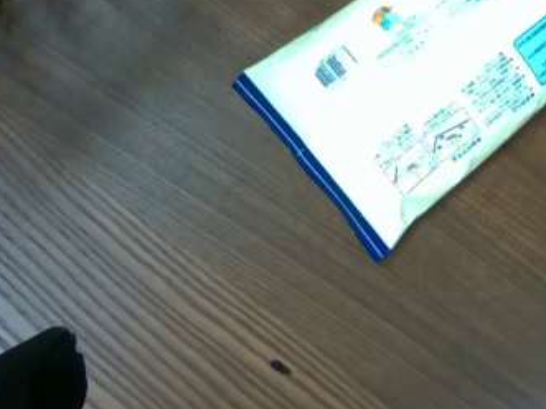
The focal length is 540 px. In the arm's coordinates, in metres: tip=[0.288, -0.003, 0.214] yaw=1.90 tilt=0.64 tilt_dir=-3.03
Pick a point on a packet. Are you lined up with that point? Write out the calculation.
Packet: at (395, 94)
Going straight down, the gripper lands at: (286, 287)
Error right in the picture ≈ 0.060 m
Error up in the picture ≈ 0.115 m
Picture right, in the arm's axes = (cos(yaw), sin(yaw)) = (cos(1.90), sin(1.90)) = (-0.323, 0.946)
Picture up, in the arm's axes = (-sin(yaw), cos(yaw)) = (-0.946, -0.323)
Move = error right × picture right + error up × picture up = 0.060 × (-0.323, 0.946) + 0.115 × (-0.946, -0.323) = (-0.128, 0.020) m
New position = tip + move = (0.288, -0.003) + (-0.128, 0.020) = (0.160, 0.017) m
Length of the move = √((-0.128)² + 0.020²) = 0.130 m
Lined up (within 0.02 m)? 0.130 ≥ 0.02, so no
